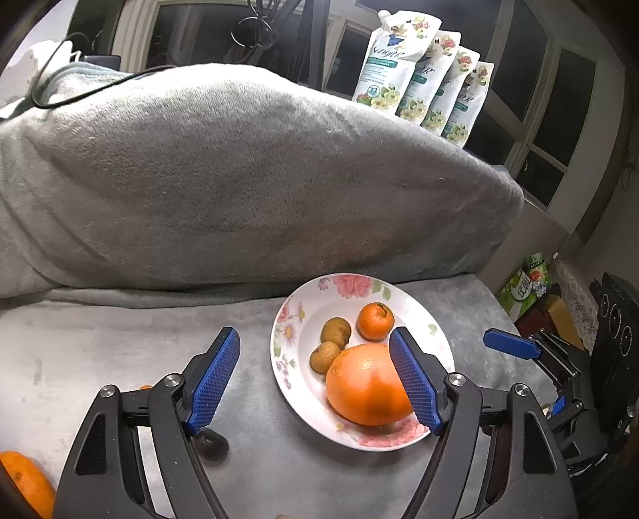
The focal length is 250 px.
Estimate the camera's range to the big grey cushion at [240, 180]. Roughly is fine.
15 cm
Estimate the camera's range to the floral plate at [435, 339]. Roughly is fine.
23 cm
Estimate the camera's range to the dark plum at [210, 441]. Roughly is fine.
12 cm
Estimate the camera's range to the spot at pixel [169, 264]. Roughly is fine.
18 cm
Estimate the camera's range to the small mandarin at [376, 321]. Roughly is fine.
22 cm
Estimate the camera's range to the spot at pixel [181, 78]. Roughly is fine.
11 cm
